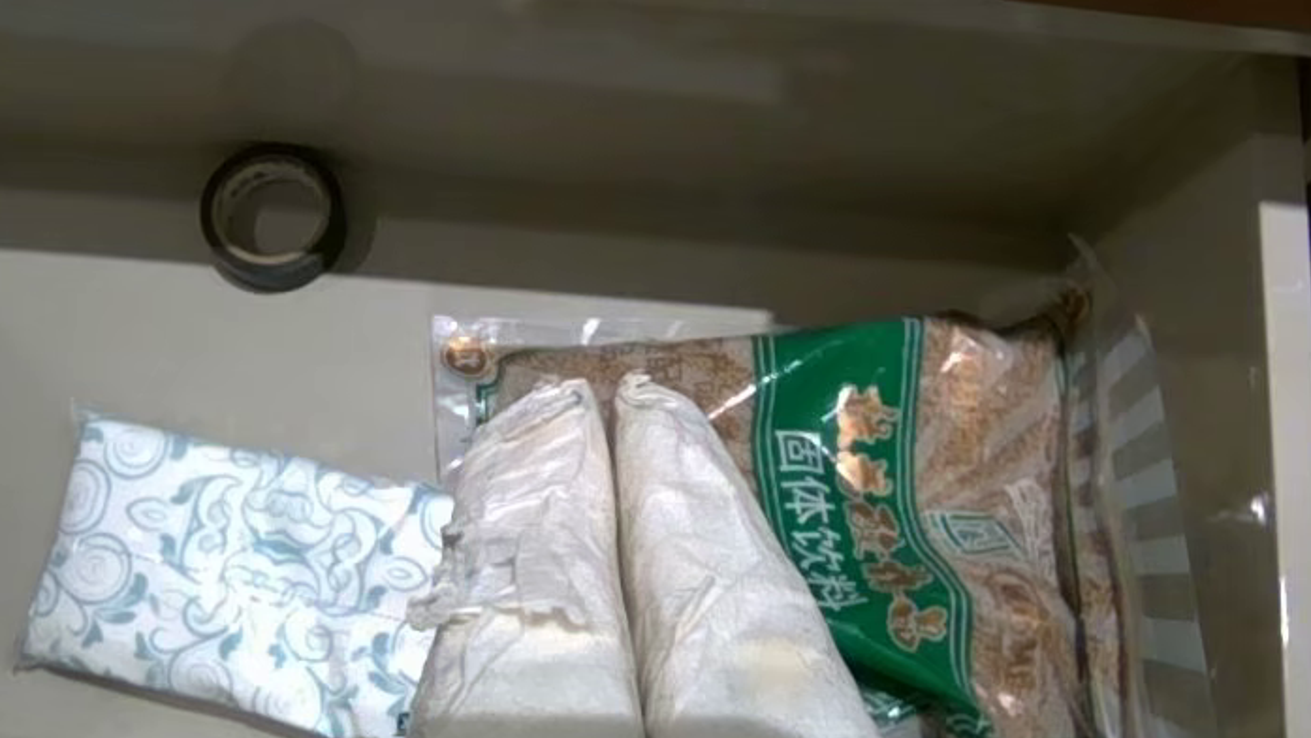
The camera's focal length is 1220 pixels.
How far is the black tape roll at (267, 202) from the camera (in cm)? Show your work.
Physical size ≈ 6.4 cm
Opposite edges: (250, 149), (296, 287)
Apparent size = sqrt((296 - 250)^2 + (287 - 149)^2) = 145 px
Distance = focal length * physical size / apparent size = 1220 * 6.4 / 145 = 53.8 cm
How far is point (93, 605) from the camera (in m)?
0.472
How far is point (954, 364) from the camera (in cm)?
47.9
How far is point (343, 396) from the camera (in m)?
0.528
